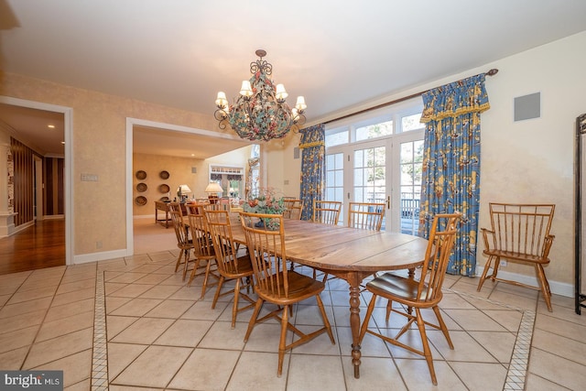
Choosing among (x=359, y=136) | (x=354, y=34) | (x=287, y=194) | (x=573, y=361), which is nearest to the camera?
(x=573, y=361)

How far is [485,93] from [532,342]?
2.55 metres

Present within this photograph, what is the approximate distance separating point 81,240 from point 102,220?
14.8 inches

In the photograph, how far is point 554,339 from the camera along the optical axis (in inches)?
67.4

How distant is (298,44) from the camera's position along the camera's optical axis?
8.00 feet

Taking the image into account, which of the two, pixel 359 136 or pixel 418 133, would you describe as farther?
pixel 359 136

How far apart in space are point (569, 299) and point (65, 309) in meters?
4.77

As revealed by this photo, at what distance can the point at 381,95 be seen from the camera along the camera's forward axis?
3.74 metres

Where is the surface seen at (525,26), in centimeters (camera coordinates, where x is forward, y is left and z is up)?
(221, -216, 158)

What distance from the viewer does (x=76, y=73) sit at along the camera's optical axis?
10.1ft

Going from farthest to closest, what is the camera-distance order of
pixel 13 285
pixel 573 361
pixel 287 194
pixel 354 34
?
pixel 287 194 > pixel 13 285 > pixel 354 34 > pixel 573 361

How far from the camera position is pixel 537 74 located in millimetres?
2529

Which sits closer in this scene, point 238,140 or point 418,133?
point 418,133

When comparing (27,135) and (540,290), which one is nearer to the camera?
(540,290)

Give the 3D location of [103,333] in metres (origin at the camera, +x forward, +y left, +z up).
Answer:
(1.80, 1.44, -1.05)

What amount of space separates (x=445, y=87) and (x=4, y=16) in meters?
4.57

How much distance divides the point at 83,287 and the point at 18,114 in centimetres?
401

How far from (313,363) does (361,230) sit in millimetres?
1303

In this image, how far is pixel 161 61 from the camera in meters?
2.76

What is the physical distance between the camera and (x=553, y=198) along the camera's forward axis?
246cm

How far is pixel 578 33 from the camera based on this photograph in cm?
230

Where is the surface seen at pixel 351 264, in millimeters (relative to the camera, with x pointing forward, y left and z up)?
(1337, -328, -387)

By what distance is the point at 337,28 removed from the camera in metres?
2.21
